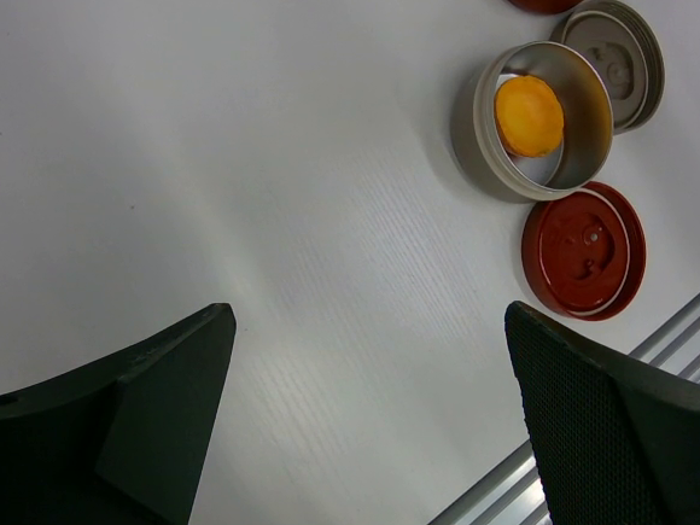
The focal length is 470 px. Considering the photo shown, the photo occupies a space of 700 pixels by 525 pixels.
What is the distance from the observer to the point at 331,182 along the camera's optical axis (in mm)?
335

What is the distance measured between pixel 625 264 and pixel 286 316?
29.8cm

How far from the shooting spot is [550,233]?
0.381 meters

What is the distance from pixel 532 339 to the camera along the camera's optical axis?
0.124 meters

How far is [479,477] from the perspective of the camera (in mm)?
364

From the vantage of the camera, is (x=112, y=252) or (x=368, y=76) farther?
(x=368, y=76)

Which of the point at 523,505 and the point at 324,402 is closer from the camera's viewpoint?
the point at 324,402

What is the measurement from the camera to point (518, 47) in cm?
32.4

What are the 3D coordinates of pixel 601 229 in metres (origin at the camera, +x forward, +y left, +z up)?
(0.399, -0.217, 0.028)

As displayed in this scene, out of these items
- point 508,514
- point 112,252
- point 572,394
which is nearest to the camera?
point 572,394

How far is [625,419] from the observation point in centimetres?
7.8

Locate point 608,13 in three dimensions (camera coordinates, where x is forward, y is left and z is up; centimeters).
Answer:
(40.8, -23.2, 22.3)

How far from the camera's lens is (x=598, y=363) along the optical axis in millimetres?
92

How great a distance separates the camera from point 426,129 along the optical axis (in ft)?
1.178

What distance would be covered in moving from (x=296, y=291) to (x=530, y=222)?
0.197 m

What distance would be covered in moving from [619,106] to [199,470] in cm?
44.4

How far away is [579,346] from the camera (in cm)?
10.3

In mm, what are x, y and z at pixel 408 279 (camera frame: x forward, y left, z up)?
(351, -44, -13)

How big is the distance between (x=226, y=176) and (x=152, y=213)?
52mm

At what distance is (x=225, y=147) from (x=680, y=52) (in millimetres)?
446

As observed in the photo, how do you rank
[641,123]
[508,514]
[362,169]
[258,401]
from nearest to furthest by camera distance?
[258,401]
[362,169]
[508,514]
[641,123]

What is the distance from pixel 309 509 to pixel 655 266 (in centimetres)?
36.7

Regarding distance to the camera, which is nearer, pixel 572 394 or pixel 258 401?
pixel 572 394
